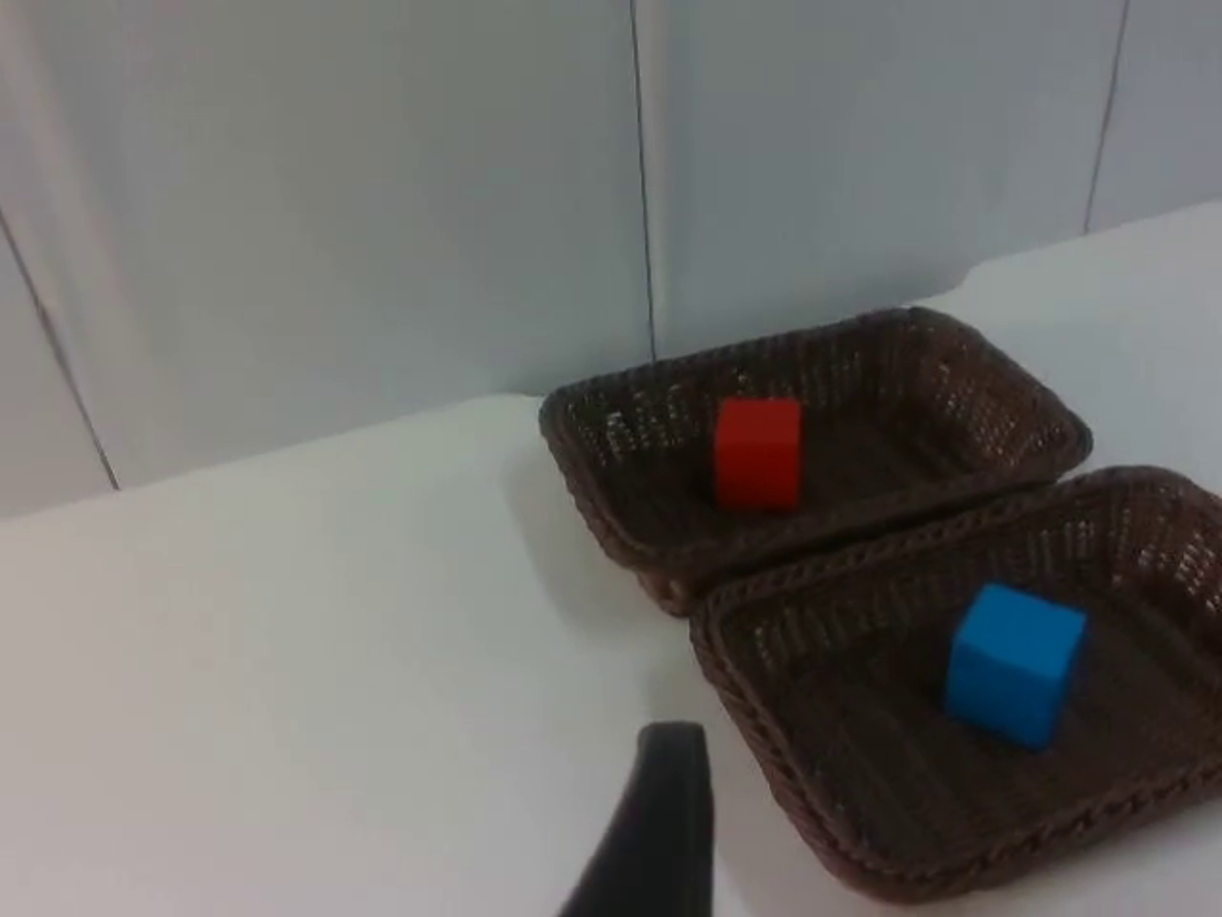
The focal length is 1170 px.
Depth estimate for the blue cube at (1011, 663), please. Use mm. The camera is 544 millimetres from the blue cube at (1011, 663).
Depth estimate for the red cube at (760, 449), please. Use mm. The camera is 682 millimetres from the red cube at (760, 449).
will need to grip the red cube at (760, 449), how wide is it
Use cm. About 5.2 centimetres.
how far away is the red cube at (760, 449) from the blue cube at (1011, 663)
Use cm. Looks like 19.8 centimetres.
